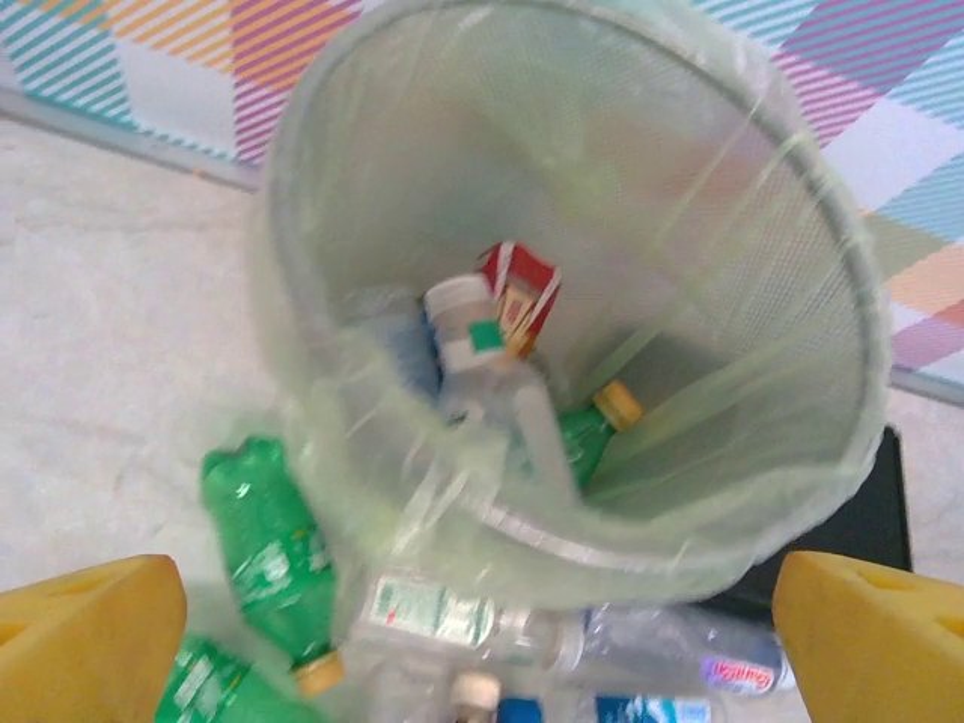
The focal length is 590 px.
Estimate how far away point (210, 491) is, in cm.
37.1
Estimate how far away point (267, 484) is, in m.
0.371
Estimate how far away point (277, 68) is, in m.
0.441
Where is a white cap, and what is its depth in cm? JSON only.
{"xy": [463, 289], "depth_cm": 35.5}
